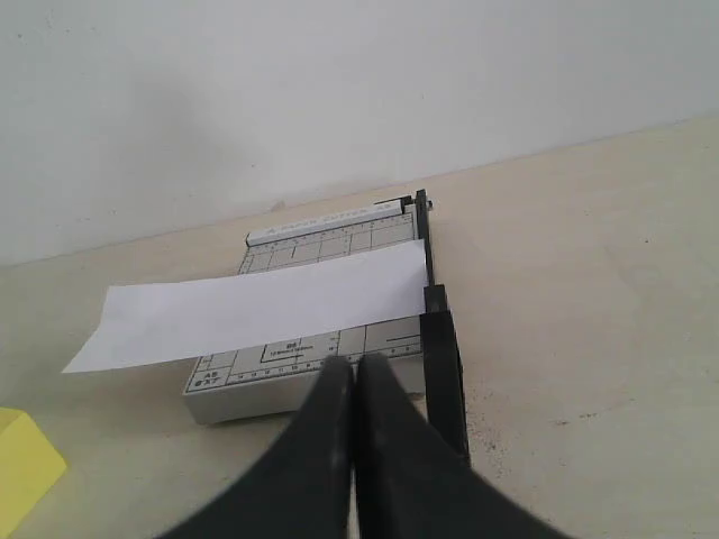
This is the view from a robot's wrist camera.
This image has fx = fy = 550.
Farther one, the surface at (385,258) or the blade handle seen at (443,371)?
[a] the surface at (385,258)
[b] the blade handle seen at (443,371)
[a]
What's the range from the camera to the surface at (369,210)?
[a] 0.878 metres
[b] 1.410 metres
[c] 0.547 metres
[c]
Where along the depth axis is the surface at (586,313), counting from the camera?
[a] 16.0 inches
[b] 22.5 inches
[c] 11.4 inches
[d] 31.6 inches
[a]
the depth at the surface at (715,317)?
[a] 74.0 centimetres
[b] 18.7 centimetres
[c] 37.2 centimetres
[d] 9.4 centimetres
[c]
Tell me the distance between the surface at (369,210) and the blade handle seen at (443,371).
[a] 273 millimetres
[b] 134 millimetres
[a]
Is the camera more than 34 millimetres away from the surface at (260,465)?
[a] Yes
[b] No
[a]
